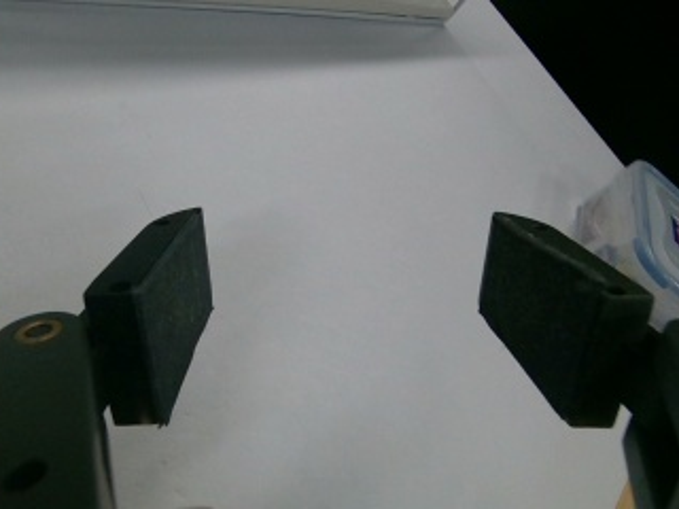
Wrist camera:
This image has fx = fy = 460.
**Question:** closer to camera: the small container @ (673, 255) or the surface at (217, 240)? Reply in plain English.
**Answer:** That's the surface at (217, 240).

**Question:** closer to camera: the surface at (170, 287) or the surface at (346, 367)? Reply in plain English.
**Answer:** That's the surface at (170, 287).

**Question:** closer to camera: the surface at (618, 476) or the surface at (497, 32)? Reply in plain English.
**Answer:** That's the surface at (618, 476).

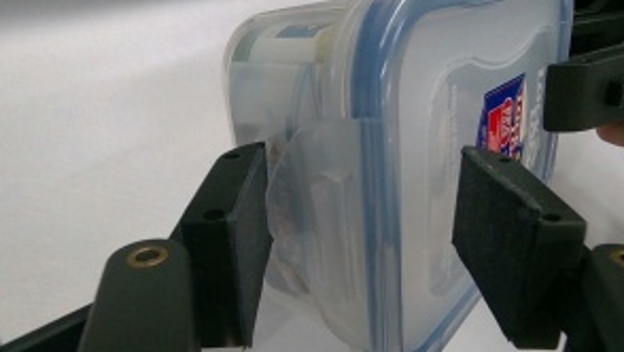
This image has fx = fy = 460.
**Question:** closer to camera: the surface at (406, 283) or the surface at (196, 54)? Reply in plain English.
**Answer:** That's the surface at (406, 283).

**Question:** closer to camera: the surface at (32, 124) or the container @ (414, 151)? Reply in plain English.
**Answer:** That's the container @ (414, 151).

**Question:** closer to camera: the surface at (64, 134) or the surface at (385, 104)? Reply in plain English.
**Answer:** That's the surface at (385, 104).

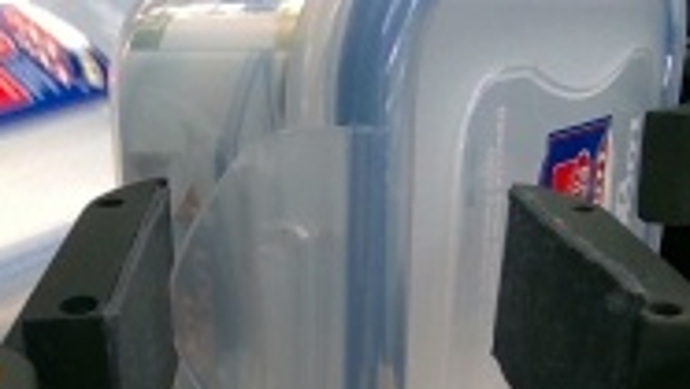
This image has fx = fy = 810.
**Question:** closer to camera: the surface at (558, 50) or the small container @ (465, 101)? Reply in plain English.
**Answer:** That's the small container @ (465, 101).

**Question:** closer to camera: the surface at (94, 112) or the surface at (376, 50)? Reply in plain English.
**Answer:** That's the surface at (376, 50).

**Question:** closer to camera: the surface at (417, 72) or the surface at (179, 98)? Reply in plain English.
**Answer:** That's the surface at (417, 72).

